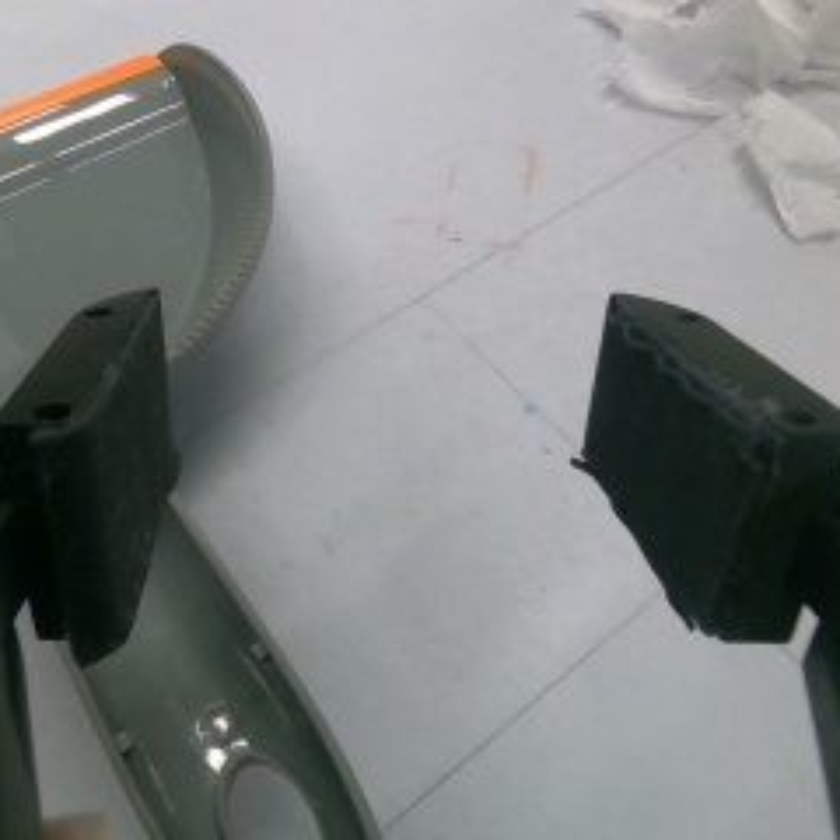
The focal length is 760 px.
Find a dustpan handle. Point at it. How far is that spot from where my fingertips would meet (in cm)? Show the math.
Where the fingertips would meet: at (369, 387), depth ≈ 10.8 cm
Dustpan handle: at (208, 698), depth ≈ 11.8 cm
Forward = object depth − fingertip depth = 11.8 − 10.8 = 1.0 cm
Right of the fingertips ≈ -2.5 cm
Down from the fingertips ≈ 4.8 cm
Straight-line distance = √(forward² + right² + down²) = √(1.0² + (-2.5)² + 4.8²) = 5.5 cm
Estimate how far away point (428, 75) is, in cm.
25.1
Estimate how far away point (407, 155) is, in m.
0.23
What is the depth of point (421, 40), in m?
0.26
